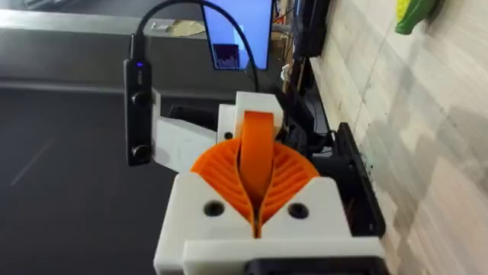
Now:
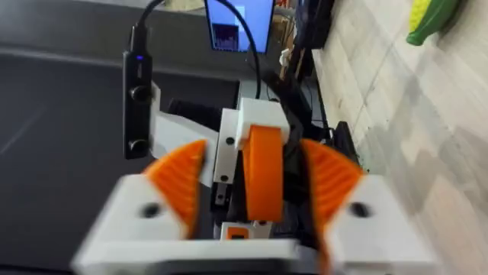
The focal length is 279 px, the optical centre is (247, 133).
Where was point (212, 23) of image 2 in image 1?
[212, 44]
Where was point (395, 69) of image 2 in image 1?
[388, 62]
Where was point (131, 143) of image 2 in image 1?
[134, 150]
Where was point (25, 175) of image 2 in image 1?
[35, 203]
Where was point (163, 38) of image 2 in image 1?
[167, 63]
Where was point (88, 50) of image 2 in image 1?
[95, 78]
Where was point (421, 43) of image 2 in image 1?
[409, 32]
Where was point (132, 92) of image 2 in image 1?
[133, 97]
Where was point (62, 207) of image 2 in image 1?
[71, 234]
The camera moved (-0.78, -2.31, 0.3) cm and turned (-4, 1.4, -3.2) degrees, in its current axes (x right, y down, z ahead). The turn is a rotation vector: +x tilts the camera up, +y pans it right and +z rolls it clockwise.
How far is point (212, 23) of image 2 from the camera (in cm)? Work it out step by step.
Match in image 1: (212, 44)
Lens distortion: small
Without the rotation = (212, 44) rotated by (4, -1.4, 3.2) degrees = (210, 20)
Disparity in y = 20 − 23 = -3 px, too small to triangulate
Estimated depth ≈ 161.3 cm
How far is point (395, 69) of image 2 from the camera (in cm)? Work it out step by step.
Match in image 1: (388, 62)
Lens distortion: small
Without the rotation = (388, 62) rotated by (4, -1.4, 3.2) degrees = (386, 50)
Disparity in y = 50 − 69 = -19 px
Pixels from centre = 50 − 133 = -83 px
Depth = (focal length × move down − pixels from centre × move ahead) / disparity = (279 × (-2.31) − (-83) × 0.3) / (-19) = (-644.49 − (-24.9)) / (-19) = -619.59 / (-19) = 32.6 cm
